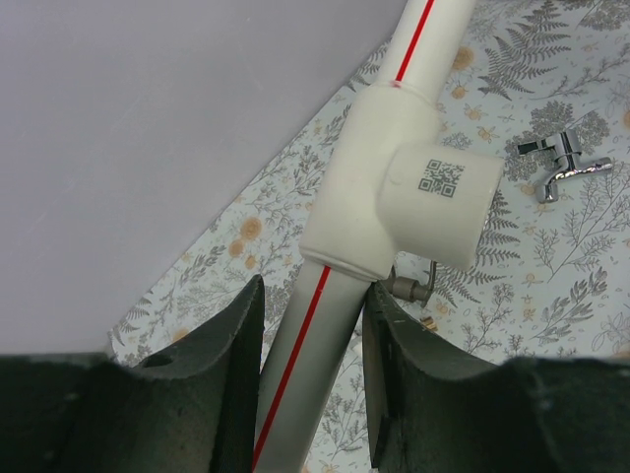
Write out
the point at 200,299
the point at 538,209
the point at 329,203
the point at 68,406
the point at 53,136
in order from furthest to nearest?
the point at 200,299 → the point at 538,209 → the point at 53,136 → the point at 329,203 → the point at 68,406

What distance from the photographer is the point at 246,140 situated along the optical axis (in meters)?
0.598

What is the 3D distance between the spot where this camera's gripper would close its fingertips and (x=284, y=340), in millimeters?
25

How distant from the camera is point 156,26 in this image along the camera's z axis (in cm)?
41.4

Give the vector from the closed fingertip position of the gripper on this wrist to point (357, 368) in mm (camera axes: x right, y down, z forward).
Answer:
(50, 151, 354)

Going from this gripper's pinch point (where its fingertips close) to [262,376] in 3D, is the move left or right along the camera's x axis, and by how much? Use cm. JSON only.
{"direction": "left", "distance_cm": 1.8}

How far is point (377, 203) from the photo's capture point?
0.411 ft

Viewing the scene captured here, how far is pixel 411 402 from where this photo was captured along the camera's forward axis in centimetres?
6.3

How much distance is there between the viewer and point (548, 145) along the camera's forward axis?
45.7 centimetres

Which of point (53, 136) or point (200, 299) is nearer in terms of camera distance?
point (53, 136)

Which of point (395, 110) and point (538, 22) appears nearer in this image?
point (395, 110)

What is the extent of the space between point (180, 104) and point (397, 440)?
19.95 inches

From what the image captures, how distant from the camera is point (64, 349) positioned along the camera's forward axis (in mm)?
653

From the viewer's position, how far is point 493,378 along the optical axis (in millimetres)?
41

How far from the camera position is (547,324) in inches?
16.98

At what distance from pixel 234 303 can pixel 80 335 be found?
67.6 cm

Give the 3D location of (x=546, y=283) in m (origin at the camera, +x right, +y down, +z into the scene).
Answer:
(0.261, 0.053, 0.442)

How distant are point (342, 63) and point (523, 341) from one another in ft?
1.557

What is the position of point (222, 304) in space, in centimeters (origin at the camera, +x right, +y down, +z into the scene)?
(-15.6, 10.7, 61.4)

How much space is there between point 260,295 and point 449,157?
0.252 ft

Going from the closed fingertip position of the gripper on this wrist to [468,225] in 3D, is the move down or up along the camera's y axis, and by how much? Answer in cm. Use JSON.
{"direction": "up", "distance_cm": 2.3}

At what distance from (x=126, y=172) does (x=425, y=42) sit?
0.476 metres

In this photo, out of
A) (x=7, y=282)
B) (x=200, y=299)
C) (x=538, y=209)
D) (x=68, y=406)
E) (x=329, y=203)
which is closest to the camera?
(x=68, y=406)

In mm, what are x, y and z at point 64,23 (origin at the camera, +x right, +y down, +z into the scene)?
(-245, -204, 364)

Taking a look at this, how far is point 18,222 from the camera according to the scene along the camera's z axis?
46.1 cm

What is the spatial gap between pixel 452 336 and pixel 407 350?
0.423 metres
